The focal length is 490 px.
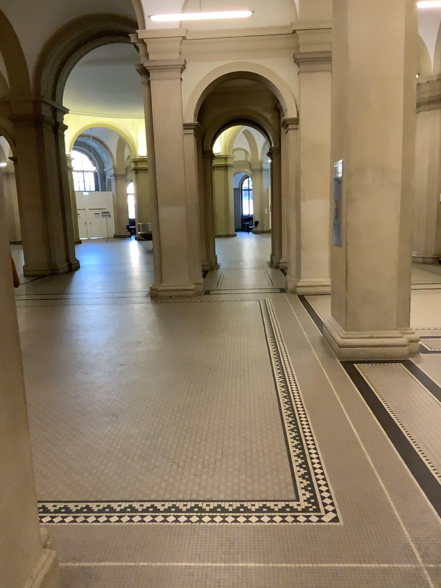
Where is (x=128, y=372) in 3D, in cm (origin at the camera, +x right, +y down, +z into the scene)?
(-91, 85, 489)

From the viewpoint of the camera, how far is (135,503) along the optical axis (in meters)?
2.72

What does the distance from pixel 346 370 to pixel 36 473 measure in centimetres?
296

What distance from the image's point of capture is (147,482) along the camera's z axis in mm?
2924

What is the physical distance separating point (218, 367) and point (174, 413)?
1.11m

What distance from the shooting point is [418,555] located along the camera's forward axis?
2.25 m

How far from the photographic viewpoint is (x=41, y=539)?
204 cm

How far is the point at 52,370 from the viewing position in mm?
4984

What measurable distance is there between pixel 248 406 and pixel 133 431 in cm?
96

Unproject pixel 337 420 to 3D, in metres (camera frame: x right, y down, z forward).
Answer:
(0.89, 1.00, 3.66)

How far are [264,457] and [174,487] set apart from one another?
0.64 meters

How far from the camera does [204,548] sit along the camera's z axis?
2338 millimetres

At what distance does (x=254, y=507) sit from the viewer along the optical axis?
2641 mm

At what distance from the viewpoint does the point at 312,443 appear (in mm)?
3320

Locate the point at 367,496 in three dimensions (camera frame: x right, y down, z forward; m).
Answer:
(0.82, 1.16, 2.70)

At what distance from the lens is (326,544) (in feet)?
7.68

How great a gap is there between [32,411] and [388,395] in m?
2.95
